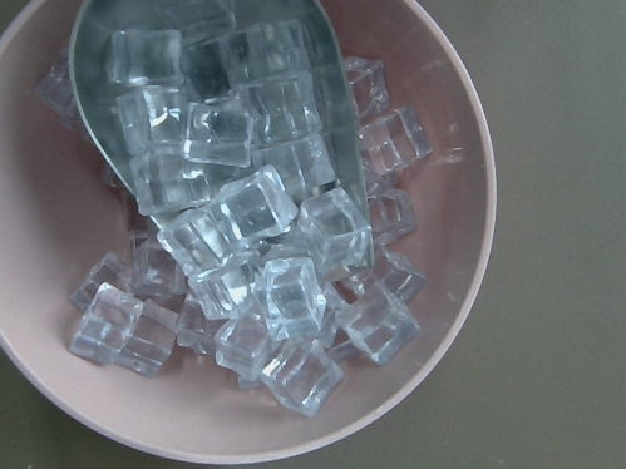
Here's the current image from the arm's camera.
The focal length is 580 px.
- farther one between the point at column 472, row 459 and the point at column 333, row 13: the point at column 472, row 459
- the pink bowl at column 5, row 226 distance from viewpoint: 8.9in
- the point at column 106, row 48 z-depth: 8.3in
- camera-to-point at column 178, row 65 distance: 8.6in
- farther one between the point at column 535, row 213 and the point at column 83, row 55: the point at column 535, row 213
